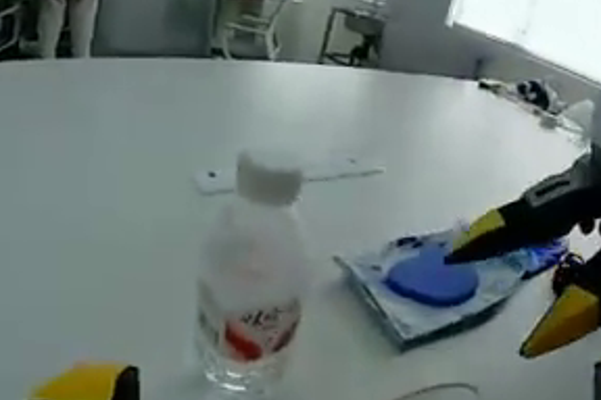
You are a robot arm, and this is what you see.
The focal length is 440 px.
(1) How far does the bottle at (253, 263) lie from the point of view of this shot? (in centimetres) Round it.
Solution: ~21 cm
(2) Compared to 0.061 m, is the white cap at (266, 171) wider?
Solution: no
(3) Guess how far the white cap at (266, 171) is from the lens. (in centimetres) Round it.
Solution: ~19 cm
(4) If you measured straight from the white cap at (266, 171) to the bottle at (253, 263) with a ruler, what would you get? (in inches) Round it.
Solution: ~2 in
